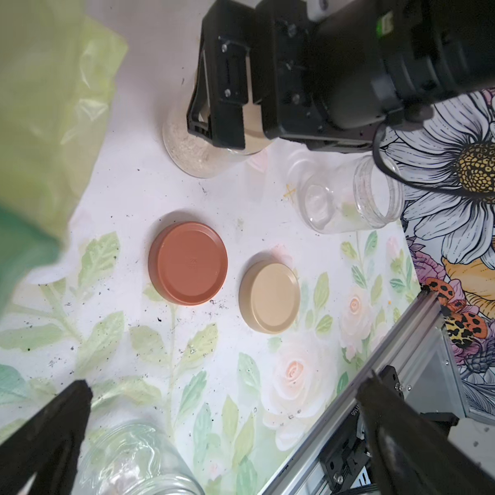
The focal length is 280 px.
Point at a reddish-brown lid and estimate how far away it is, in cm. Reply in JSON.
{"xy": [186, 251], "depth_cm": 28.3}
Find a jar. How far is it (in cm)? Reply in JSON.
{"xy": [349, 198], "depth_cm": 32.8}
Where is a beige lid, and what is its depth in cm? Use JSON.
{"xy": [269, 298], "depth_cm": 33.1}
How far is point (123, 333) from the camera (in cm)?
26.2
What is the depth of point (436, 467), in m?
0.062
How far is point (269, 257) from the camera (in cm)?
35.8
